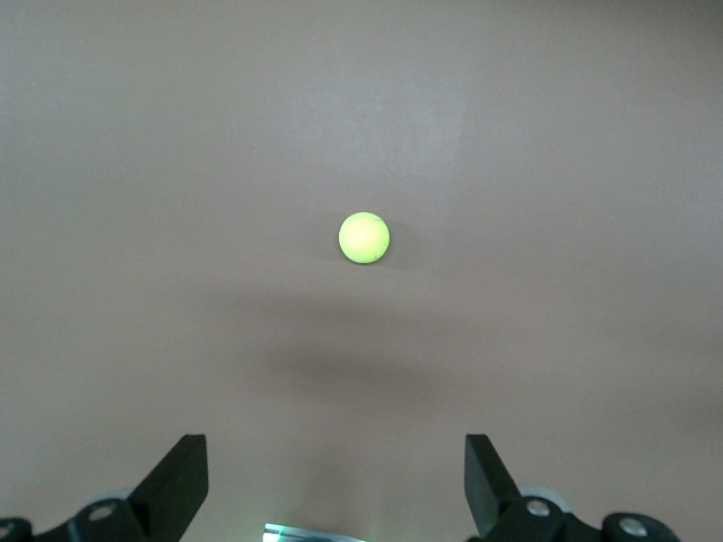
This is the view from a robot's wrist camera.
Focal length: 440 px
Q1. Quick check: width of the tennis ball at column 363, row 232? Use a full sentence.
A1. The tennis ball at column 363, row 232 is approximately 0.064 metres in width.

Q2. What distance separates the tennis ball at column 363, row 232 from the camera? Use a full sentence.
A2. Along the camera's viewing axis, the tennis ball at column 363, row 232 is 0.550 metres out.

